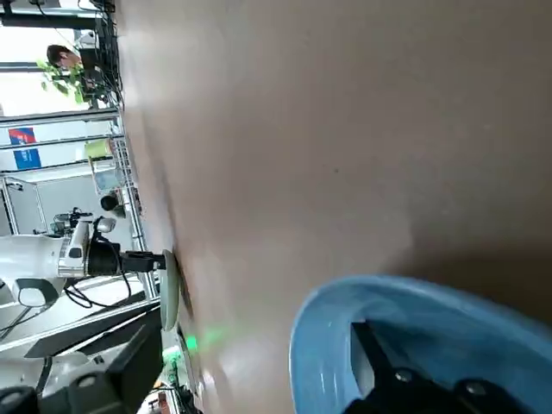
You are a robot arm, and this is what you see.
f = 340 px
**Question:** From this vantage point, how far off is point column 442, row 21? I need it in inches. Just the number.
**Answer:** 3.5

**Question:** As seen in the photo, which lies farther from the camera: point column 536, row 395 or point column 118, row 267?
**Answer:** point column 118, row 267

**Question:** Can you tell me which is farther away, point column 371, row 197 or point column 257, row 137?
**Answer:** point column 257, row 137

**Question:** Distance between point column 371, row 197 and point column 257, row 137 please
I need it in inches. Just the number.
**Answer:** 4.2

**Question:** What is the distance between the camera and point column 436, row 328? I need it in inches. Just the number.
**Answer:** 4.6

**Question:** I'd like the distance from the camera to point column 223, row 258. I need it in inches. Just the number.
**Answer:** 14.4

